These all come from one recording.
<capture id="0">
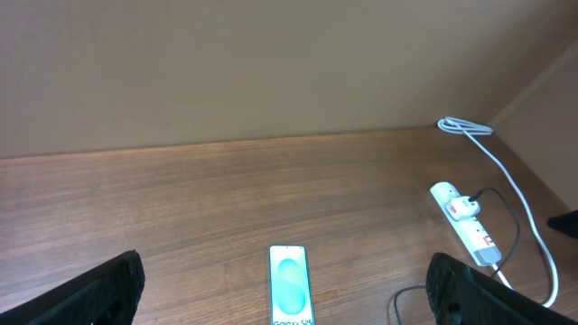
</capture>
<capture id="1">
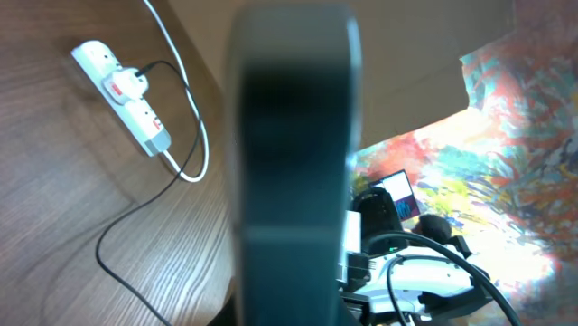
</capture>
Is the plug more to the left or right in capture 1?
Left

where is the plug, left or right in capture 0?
Right

